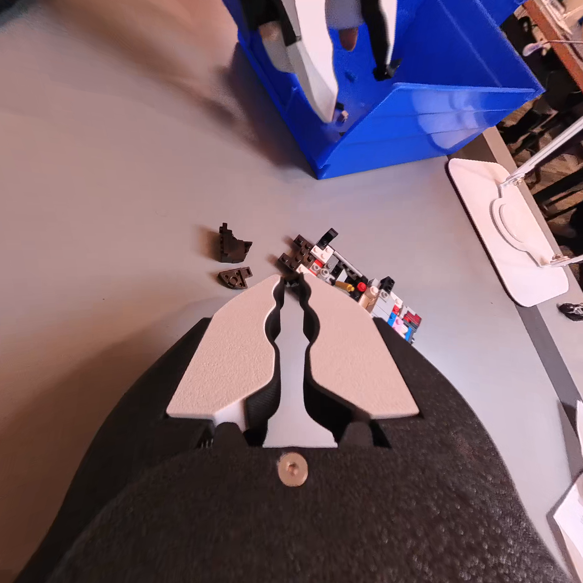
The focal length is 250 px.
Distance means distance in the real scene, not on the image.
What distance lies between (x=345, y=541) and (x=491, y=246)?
0.393m

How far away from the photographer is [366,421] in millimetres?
62

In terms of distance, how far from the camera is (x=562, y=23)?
1.232m

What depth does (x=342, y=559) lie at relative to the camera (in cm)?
3.9

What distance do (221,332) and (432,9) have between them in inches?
19.96

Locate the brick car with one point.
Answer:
(346, 285)

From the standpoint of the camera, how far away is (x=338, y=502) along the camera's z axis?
45mm

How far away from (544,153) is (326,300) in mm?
436

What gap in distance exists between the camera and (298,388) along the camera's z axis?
17.7 centimetres

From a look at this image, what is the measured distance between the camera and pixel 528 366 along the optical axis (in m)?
0.281

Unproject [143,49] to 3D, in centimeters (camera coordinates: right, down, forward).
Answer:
(-13.0, -21.3, 22.3)

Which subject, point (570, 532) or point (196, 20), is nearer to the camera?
point (570, 532)

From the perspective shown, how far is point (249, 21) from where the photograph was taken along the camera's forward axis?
172mm

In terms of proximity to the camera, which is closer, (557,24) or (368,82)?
(368,82)

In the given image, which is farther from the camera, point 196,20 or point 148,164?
point 196,20

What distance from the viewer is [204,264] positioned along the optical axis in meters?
0.181

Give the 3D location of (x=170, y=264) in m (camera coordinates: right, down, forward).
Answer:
(-0.082, -0.019, 0.173)

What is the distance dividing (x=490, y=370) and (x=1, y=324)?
14.96 inches
